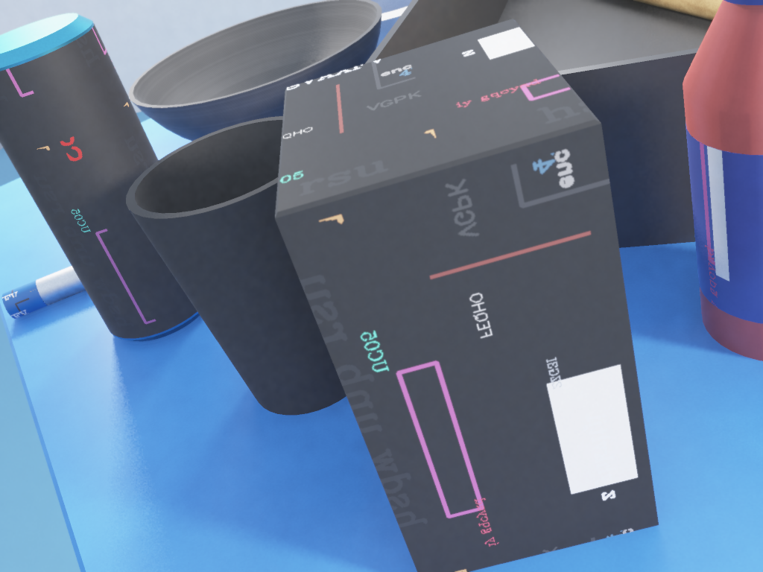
What depth does the camera see the cup at pixel <238, 261> at? [m] Return JSON. Answer: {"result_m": 0.249}
Tell me how far into the scene the bowl at pixel <255, 65> sits, measured from the camera. [m] Return JSON. Answer: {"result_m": 0.597}
Judging by depth only, is the battery at pixel <42, 293> nearer to the viewer than the can at pixel <86, 170>? Return JSON. Answer: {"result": false}
